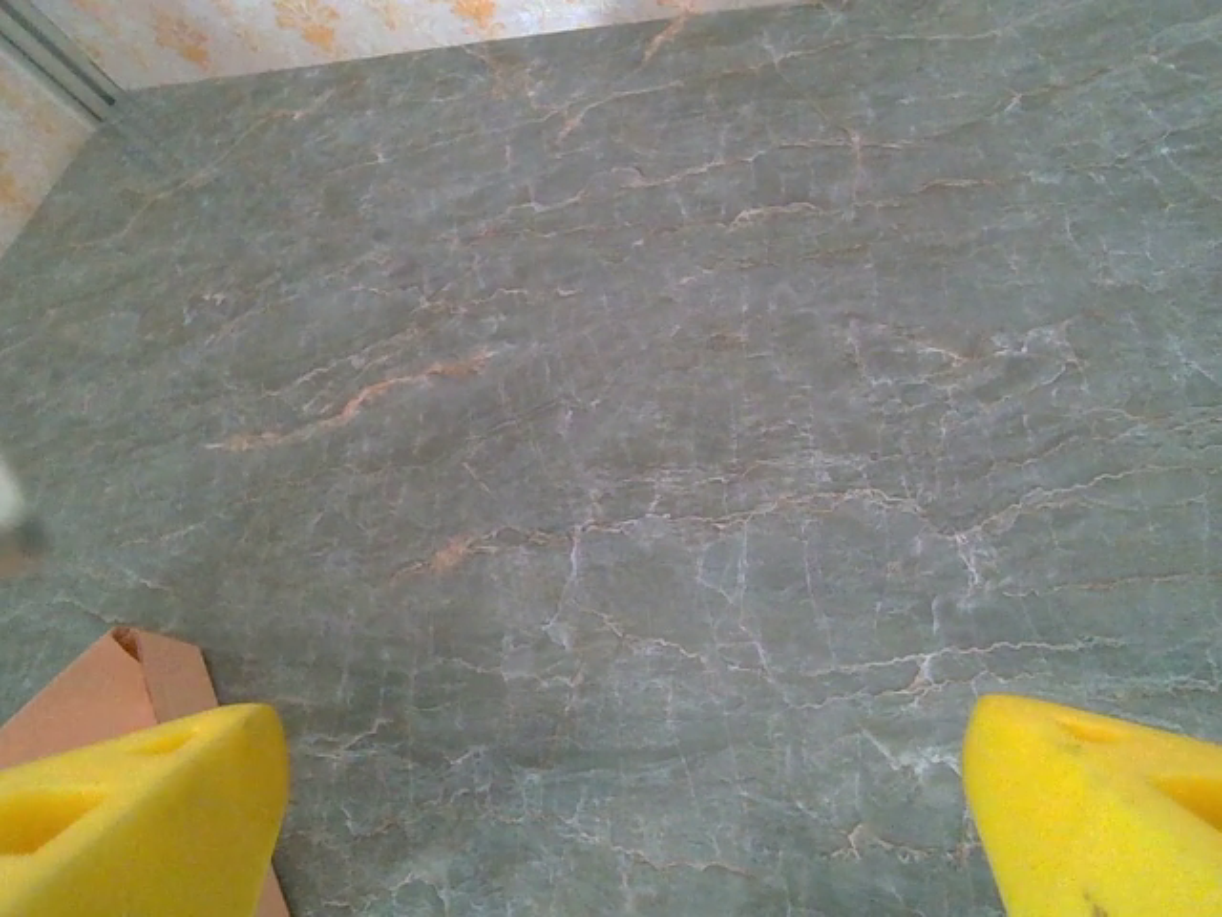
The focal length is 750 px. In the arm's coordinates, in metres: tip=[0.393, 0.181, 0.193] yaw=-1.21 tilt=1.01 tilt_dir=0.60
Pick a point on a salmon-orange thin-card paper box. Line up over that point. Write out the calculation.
Salmon-orange thin-card paper box: pixel (138, 679)
Going straight down, the gripper lands at: (813, 817)
Offset right in the image ≈ -0.265 m
Offset up in the image ≈ 0.055 m
Image right, in the arm's axes = (cos(yaw), sin(yaw)) = (cos(-1.21), sin(-1.21)) = (0.353, -0.936)
Image up, in the arm's axes = (-sin(yaw), cos(yaw)) = (0.936, 0.353)
Move = offset right · image right + offset up · image up = -0.265 · (0.353, -0.936) + 0.055 · (0.936, 0.353) = (-0.042, 0.267) m
Goal = tip + move = (0.393, 0.181) + (-0.042, 0.267) = (0.351, 0.448) m
Length of the move = √((-0.042)² + 0.267²) = 0.270 m
Already lined up (within 0.02 m)? 0.270 ≥ 0.02, so no
